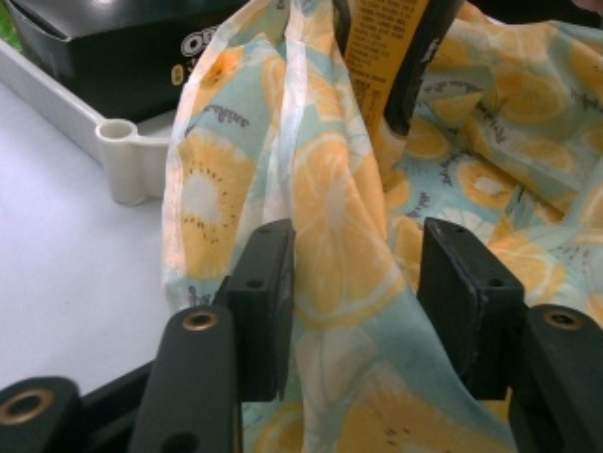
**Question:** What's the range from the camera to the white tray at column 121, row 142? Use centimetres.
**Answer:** 17.4 cm.

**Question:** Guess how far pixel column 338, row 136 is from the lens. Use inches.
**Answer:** 3.9 in.

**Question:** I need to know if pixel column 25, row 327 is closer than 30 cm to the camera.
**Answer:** Yep.

